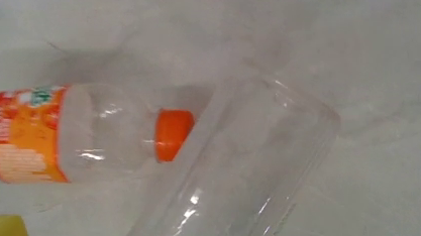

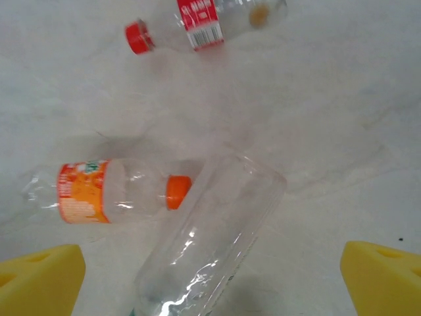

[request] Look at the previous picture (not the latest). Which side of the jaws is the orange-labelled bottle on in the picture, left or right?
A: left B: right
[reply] A: left
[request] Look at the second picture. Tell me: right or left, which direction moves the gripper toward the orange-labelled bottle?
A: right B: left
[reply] B: left
